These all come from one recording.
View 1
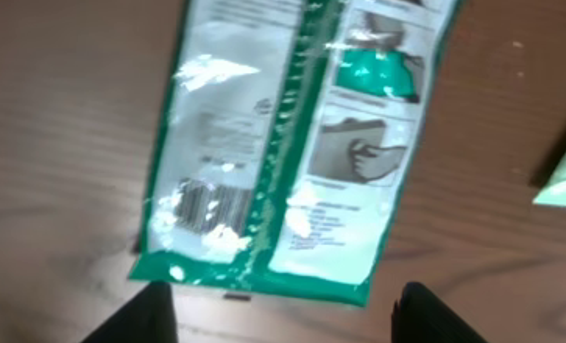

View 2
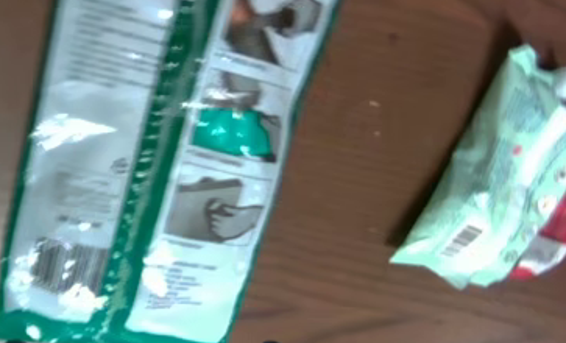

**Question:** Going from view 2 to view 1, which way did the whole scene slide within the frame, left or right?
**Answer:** right

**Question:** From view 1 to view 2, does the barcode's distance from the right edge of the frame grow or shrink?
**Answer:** grow

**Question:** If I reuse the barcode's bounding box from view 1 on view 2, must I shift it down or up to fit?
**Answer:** down

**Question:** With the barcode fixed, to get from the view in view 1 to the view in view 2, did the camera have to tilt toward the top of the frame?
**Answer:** yes

